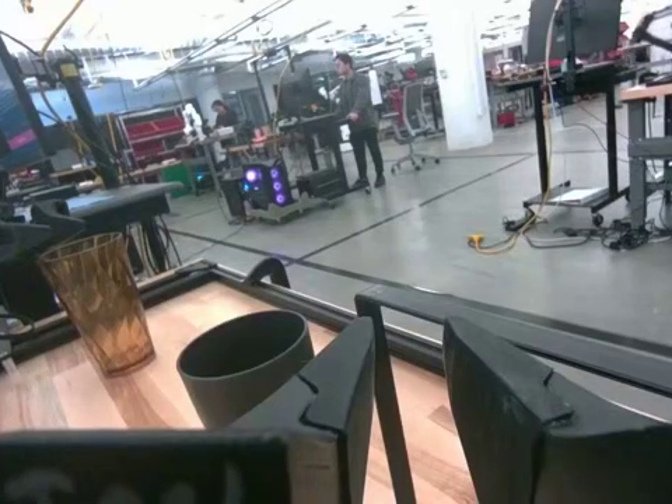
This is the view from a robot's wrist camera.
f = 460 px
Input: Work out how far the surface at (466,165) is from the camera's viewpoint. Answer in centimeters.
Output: 531.9 cm
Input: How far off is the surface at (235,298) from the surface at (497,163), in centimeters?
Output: 494.8 cm
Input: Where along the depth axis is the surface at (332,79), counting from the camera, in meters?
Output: 5.100 m
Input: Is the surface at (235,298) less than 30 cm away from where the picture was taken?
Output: No
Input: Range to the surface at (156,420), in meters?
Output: 0.447 m
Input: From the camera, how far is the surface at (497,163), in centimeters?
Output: 510.2 cm
